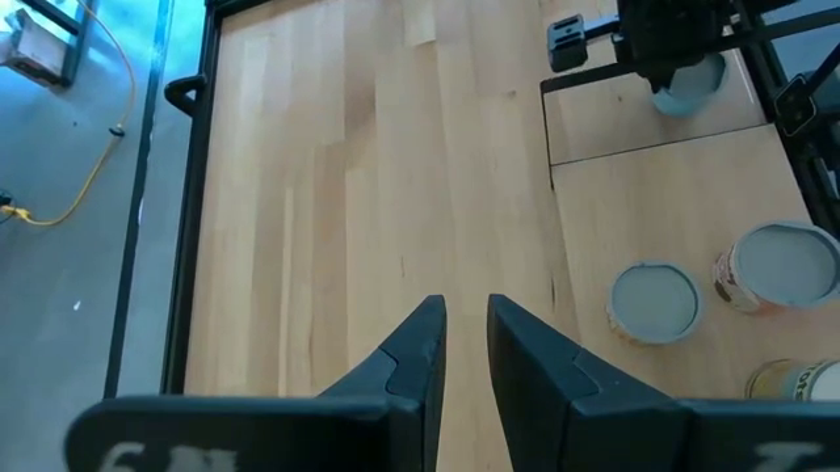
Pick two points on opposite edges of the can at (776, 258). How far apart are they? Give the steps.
True size: about 6.6 cm
Edge pixels: (776, 222), (776, 311)
Size in pixels = 311 - 222 = 89 px
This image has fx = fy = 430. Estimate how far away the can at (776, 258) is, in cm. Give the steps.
Distance = focal length * true size / size in pixels = 430 * 6.6 / 89 = 31.9 cm
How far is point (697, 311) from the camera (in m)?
0.313
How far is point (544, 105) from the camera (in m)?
0.506
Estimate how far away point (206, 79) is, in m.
0.692
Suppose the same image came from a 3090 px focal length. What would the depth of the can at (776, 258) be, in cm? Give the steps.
Distance = focal length * true size / size in pixels = 3090 * 6.6 / 89 = 229.1 cm
